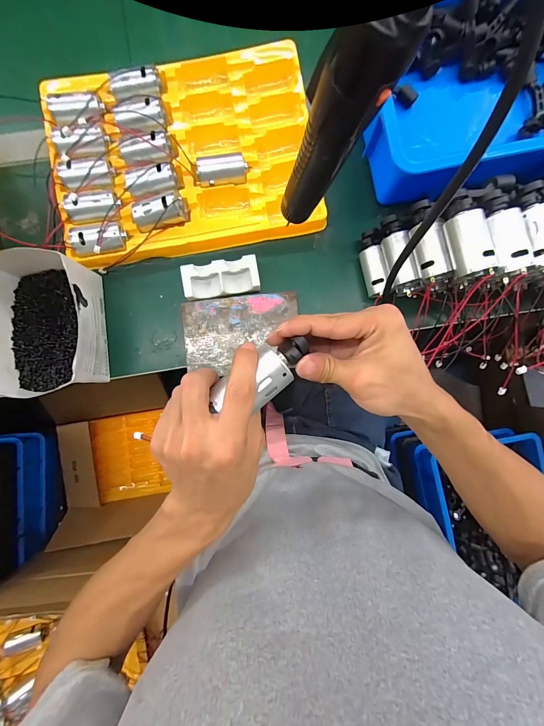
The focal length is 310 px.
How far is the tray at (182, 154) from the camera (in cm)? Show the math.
Edges: (49, 160), (308, 115)
Actual size ≈ 32.9 cm
Apparent size = sqrt((308 - 49)^2 + (160 - 115)^2) = 263 px
Depth = focal length * actual size / apparent size = 310 * 32.9 / 263 = 38.8 cm
